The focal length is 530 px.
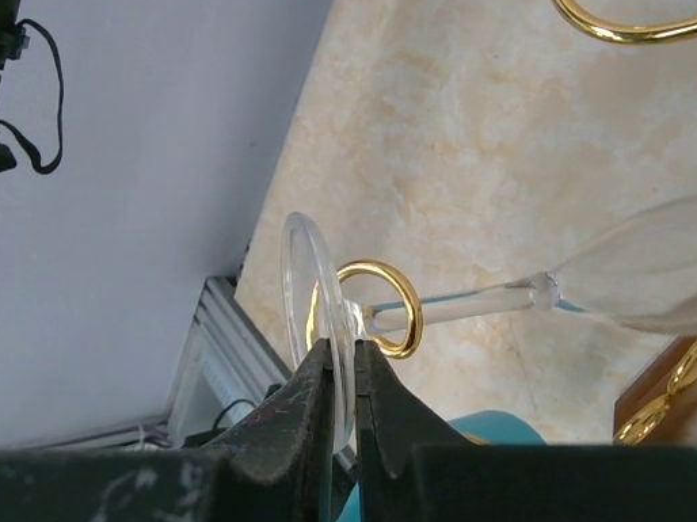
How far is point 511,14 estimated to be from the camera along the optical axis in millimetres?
421

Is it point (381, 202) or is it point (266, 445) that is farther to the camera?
point (381, 202)

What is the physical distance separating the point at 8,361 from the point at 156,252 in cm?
22.2

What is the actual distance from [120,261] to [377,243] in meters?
0.35

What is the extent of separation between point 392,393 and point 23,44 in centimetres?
28.3

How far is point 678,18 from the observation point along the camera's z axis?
334 millimetres

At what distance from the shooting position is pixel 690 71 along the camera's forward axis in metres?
0.33

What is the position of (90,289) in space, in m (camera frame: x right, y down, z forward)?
(-0.328, 0.036, 0.679)

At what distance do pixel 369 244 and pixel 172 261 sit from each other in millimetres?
323

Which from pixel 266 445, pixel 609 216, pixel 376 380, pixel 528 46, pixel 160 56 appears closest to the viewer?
pixel 266 445

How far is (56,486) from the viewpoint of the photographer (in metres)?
0.03

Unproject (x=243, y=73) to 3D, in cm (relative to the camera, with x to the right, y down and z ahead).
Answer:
(-12.5, -22.3, 64.0)

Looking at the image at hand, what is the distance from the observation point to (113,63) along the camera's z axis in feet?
1.80

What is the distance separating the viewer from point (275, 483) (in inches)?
1.64

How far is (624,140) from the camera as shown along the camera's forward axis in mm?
359

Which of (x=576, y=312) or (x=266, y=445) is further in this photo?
(x=576, y=312)

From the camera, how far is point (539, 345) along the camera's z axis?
406mm
